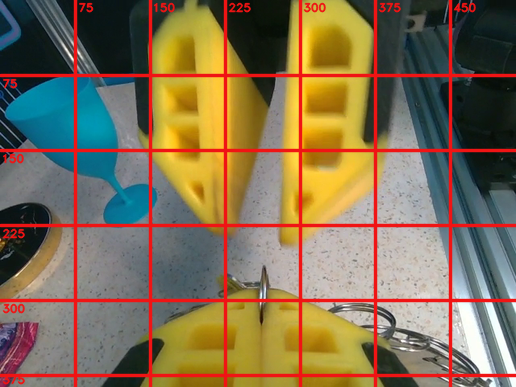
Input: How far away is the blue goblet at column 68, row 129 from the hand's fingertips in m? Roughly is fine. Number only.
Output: 0.28
